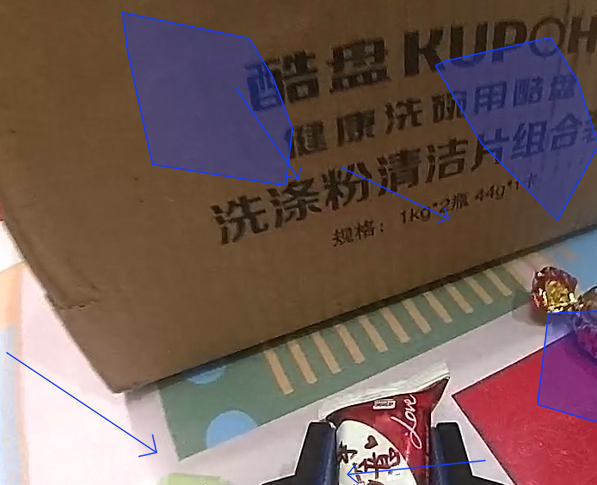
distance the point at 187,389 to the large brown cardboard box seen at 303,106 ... 0.10 metres
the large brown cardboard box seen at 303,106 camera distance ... 0.12 metres
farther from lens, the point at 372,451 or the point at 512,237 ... the point at 512,237
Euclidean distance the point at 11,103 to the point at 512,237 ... 0.16 metres
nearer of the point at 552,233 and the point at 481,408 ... the point at 481,408
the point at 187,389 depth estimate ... 0.17 metres
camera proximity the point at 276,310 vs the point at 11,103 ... the point at 11,103
